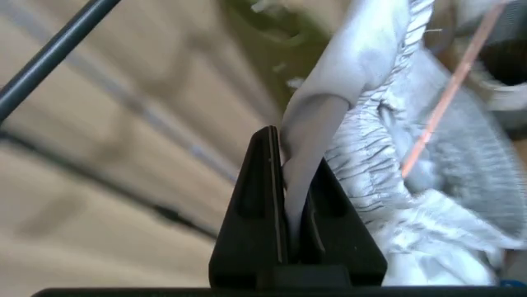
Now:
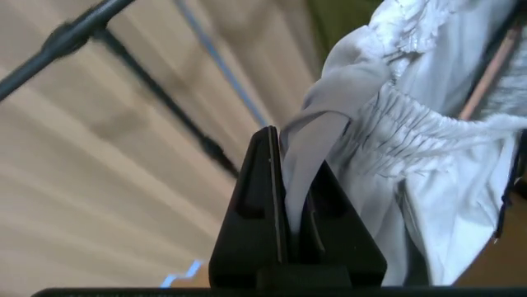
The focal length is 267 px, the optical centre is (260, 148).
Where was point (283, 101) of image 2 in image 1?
[226, 139]
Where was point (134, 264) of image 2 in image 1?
out of view
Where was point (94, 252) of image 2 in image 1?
out of view
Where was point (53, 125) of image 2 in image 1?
out of view
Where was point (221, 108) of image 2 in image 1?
[165, 165]
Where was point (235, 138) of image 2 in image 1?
[188, 189]
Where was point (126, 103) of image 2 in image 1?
[54, 190]
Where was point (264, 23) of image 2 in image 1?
[186, 72]
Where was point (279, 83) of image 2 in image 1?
[217, 124]
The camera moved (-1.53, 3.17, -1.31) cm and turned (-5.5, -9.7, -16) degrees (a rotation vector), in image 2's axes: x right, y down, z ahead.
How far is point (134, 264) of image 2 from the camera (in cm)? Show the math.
In image 1: out of view, so can't triangulate
Depth: about 112.1 cm
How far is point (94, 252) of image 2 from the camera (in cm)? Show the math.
In image 1: out of view, so can't triangulate
Depth: about 98.1 cm
